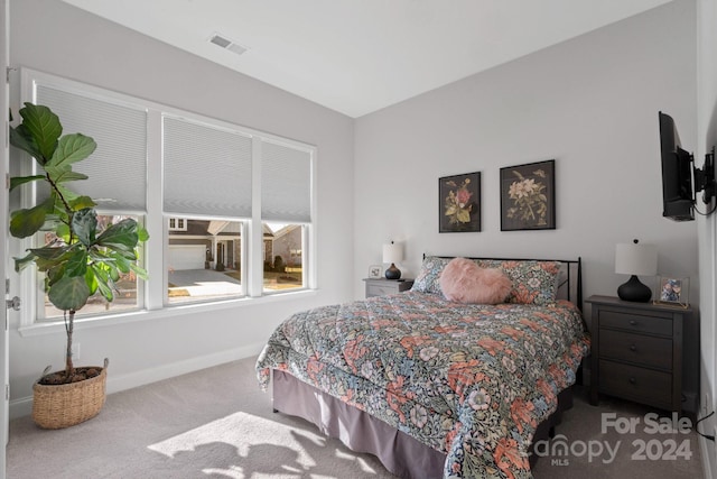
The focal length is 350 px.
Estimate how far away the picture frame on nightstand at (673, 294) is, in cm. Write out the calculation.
Edges: (653, 300), (688, 300)
True size ≈ 25.5 cm
Size in the image = 688 − 653 = 35 px
Distance from the camera = focal length × true size / size in the image = 350 × 25.5 / 35 = 255.0 cm
